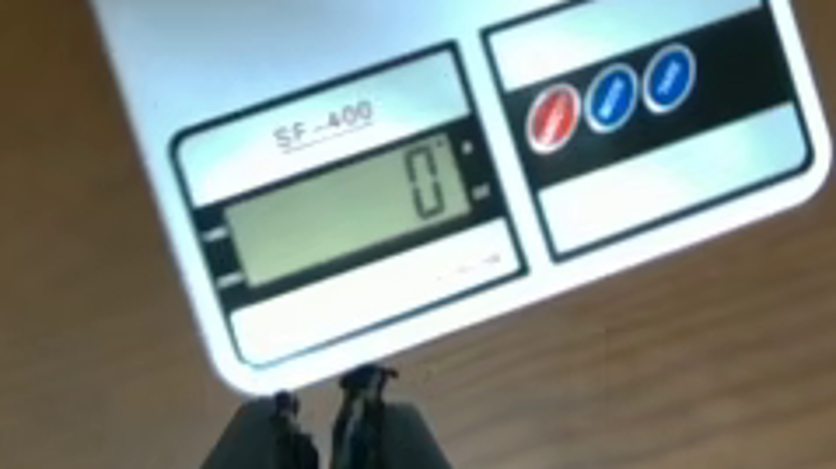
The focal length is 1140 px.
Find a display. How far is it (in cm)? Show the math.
Position in the image: (383, 194)
Endpoints: (234, 249), (456, 172)
Size in the image = √((456 − 234)² + (249 − 172)²) = 235 px
Real size ≈ 5.2 cm
Distance from the camera = focal length × real size ÷ size in the image = 1140 × 5.2 ÷ 235 = 25.2 cm
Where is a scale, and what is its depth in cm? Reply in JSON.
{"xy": [452, 36], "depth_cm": 25.5}
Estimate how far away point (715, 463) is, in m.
0.27
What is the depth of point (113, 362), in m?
0.26
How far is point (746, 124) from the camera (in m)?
0.26
